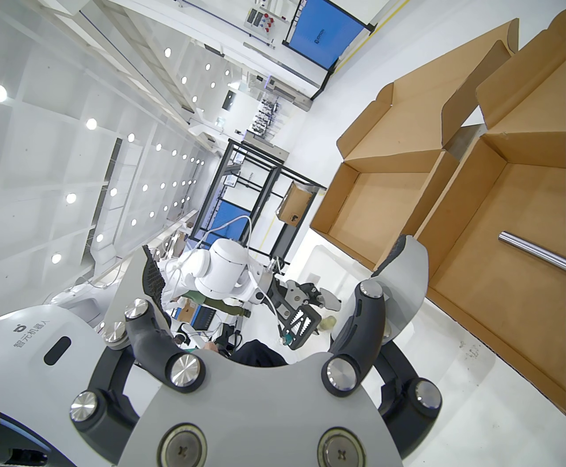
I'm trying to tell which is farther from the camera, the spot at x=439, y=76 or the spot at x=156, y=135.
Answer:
the spot at x=156, y=135
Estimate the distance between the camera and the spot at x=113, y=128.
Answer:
about 12.5 ft
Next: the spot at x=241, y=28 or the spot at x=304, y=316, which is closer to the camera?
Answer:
the spot at x=304, y=316
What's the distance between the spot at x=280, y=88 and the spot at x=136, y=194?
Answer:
about 13.0 ft
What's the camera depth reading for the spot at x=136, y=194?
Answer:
about 16.2 ft
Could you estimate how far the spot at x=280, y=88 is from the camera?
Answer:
about 13.8 ft
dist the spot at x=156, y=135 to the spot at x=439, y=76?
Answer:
about 18.8 ft
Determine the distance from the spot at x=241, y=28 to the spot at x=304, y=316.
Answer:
about 14.9 ft
